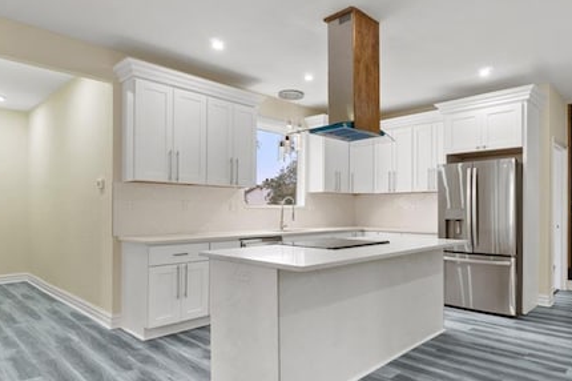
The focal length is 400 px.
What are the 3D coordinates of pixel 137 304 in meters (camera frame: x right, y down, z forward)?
(-1.35, 1.06, 3.85)

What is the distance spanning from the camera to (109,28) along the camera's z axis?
3.74 meters

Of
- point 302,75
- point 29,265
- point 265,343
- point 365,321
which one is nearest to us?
point 265,343

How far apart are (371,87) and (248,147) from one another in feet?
6.65

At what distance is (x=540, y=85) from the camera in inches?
186

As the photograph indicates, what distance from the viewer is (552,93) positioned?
15.9ft

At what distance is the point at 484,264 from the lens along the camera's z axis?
4371 millimetres

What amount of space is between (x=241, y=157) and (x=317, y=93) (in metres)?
1.50

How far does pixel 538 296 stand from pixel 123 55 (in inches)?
214

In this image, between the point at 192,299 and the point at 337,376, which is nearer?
the point at 337,376

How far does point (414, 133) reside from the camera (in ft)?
18.4

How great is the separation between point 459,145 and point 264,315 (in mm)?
3654

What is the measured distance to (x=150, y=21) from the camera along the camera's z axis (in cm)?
358

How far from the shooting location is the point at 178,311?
3.89 metres

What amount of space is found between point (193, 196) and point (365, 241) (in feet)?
7.46

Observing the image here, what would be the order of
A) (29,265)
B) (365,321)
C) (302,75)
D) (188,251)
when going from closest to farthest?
(365,321), (188,251), (302,75), (29,265)

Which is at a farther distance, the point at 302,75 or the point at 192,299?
the point at 302,75

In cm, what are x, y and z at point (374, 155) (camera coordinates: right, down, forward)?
(136, -53, 607)

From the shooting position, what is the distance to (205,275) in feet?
13.5

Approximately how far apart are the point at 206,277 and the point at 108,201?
4.09 ft

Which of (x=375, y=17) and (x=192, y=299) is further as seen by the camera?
(x=192, y=299)

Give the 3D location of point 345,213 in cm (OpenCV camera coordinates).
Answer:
(100, 39, 666)

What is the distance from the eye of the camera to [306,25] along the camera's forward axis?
3.49 m
